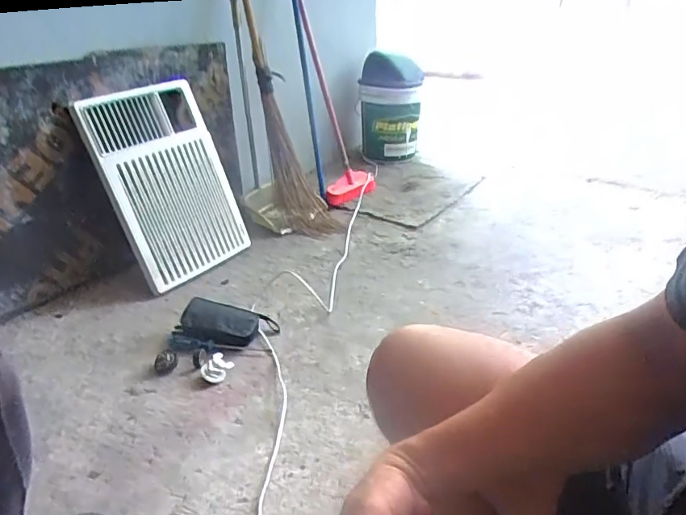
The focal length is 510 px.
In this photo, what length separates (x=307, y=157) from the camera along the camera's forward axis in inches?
78.47

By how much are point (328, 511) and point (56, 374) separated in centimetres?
75.1

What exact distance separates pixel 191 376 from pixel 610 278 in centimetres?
125.9

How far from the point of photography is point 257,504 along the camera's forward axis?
35.74 inches

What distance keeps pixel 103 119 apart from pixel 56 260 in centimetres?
40.2

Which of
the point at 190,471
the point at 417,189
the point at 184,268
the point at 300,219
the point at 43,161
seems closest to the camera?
the point at 190,471

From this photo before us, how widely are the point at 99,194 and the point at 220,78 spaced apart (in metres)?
0.553

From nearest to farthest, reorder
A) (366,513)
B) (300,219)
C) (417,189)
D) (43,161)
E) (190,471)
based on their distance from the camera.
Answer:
(366,513) → (190,471) → (43,161) → (300,219) → (417,189)

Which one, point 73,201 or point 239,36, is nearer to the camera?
point 73,201

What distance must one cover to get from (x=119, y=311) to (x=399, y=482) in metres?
1.213

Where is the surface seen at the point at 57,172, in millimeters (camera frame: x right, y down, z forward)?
(-753, -225, 1351)

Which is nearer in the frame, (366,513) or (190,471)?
(366,513)

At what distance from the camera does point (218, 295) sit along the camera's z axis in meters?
1.506

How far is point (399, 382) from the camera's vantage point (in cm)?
58.4

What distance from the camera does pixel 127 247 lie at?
4.768ft

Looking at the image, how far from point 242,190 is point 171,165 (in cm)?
39.4

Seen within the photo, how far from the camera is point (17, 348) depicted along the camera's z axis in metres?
1.296

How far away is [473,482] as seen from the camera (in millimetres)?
442

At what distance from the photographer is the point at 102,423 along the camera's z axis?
108.4 centimetres

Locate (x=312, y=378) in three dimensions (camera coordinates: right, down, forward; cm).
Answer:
(-7.1, 28.2, 119.7)

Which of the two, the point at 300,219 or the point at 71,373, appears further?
the point at 300,219

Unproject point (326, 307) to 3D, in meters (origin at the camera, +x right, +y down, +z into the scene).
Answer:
(-0.046, 0.138, 1.424)

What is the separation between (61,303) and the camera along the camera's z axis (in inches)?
55.82
